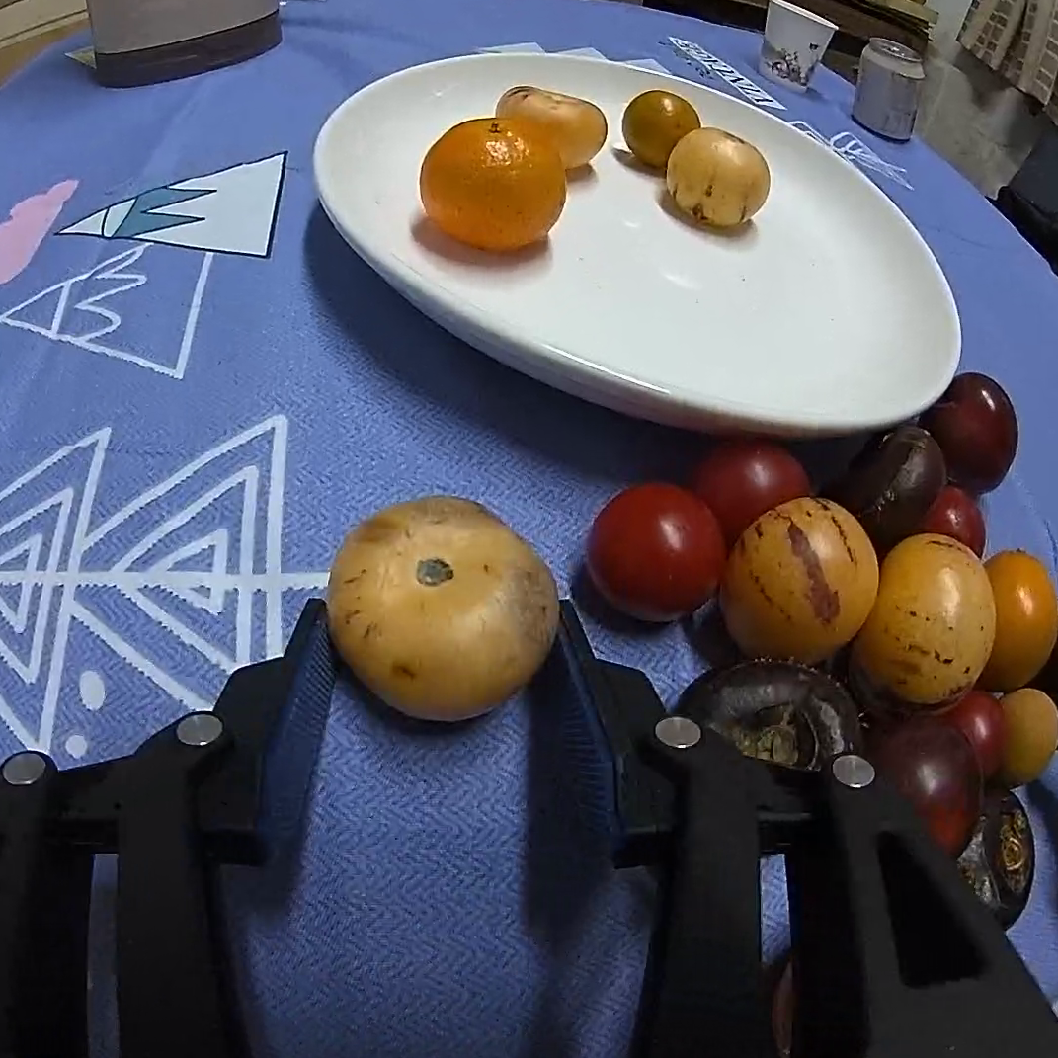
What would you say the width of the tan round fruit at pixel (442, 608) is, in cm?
4cm
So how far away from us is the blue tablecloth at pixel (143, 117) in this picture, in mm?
299mm
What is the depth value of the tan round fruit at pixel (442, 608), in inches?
4in
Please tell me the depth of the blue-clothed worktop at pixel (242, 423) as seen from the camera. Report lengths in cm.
16cm
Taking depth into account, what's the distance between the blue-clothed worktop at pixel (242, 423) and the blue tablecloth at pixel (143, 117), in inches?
11in
